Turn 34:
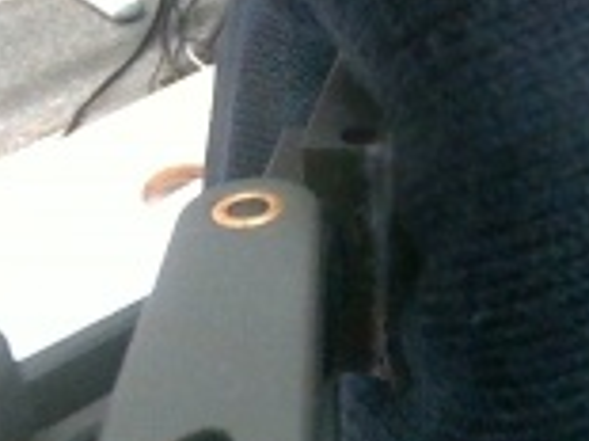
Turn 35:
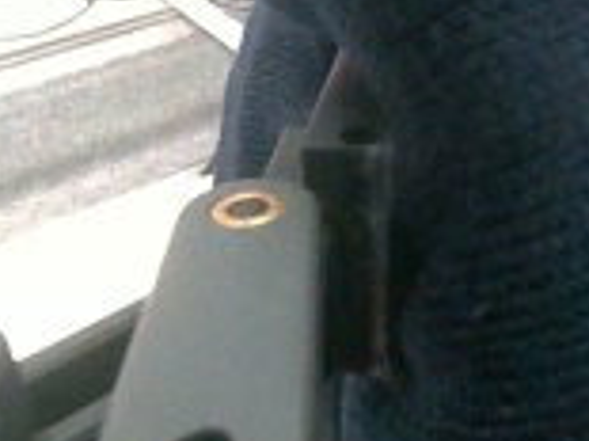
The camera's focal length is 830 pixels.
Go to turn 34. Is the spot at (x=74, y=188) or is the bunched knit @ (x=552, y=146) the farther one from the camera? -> spot at (x=74, y=188)
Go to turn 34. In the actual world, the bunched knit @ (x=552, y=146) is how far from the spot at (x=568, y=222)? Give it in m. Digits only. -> 0.007
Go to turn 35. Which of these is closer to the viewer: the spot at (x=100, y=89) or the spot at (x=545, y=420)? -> spot at (x=545, y=420)
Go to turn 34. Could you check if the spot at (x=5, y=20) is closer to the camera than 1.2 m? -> No.
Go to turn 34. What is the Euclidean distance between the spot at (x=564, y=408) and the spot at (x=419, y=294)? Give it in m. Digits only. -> 0.017
